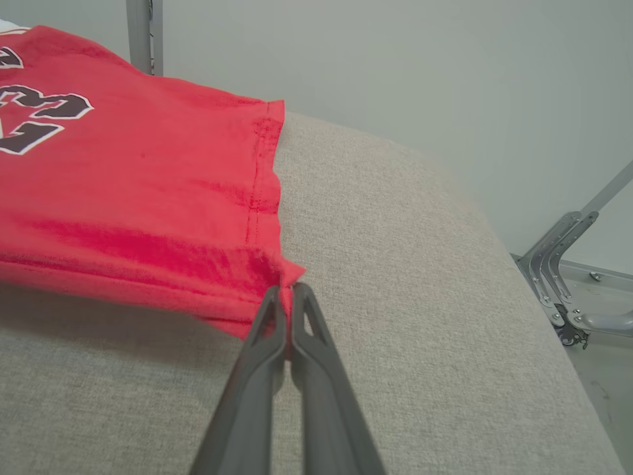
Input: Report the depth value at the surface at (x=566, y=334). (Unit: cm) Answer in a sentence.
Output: Looking through the camera, the surface at (x=566, y=334) is about 78.8 centimetres away.
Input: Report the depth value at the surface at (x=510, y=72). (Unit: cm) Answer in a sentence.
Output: Looking through the camera, the surface at (x=510, y=72) is about 63.7 centimetres away.
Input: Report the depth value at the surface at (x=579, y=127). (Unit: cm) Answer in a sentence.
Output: Looking through the camera, the surface at (x=579, y=127) is about 69.5 centimetres away.
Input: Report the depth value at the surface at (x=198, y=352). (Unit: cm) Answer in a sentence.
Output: Looking through the camera, the surface at (x=198, y=352) is about 13.8 centimetres away.
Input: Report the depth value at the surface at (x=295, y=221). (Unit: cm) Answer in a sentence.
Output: Looking through the camera, the surface at (x=295, y=221) is about 22.4 centimetres away.
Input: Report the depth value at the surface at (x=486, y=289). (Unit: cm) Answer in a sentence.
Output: Looking through the camera, the surface at (x=486, y=289) is about 25.1 centimetres away.
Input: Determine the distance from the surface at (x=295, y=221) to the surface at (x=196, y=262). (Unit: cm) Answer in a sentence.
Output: In the real scene, the surface at (x=295, y=221) and the surface at (x=196, y=262) are separated by 9.4 centimetres, point to point.
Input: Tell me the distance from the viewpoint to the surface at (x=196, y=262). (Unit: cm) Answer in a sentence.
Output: The camera sees the surface at (x=196, y=262) at a depth of 14.2 centimetres.
